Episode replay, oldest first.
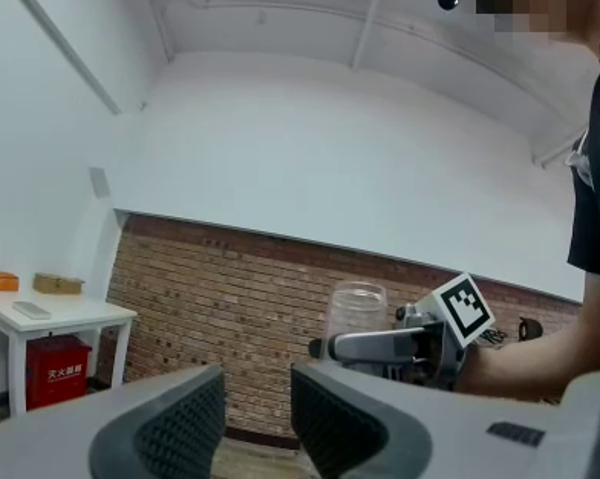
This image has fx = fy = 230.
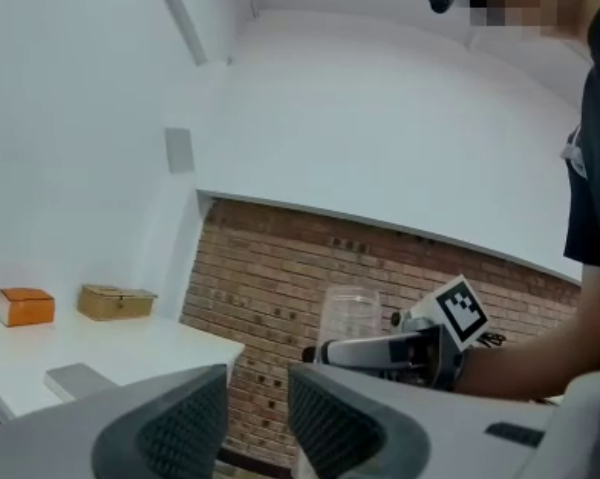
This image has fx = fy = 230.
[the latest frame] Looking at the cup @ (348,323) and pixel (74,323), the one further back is pixel (74,323).
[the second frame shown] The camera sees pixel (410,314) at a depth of 0.27 m.
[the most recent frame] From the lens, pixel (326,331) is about 0.25 m away.
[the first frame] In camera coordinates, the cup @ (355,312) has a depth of 0.25 m.
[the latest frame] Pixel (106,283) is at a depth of 0.71 m.
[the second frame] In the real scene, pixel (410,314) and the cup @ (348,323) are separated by 0.09 m, point to point.
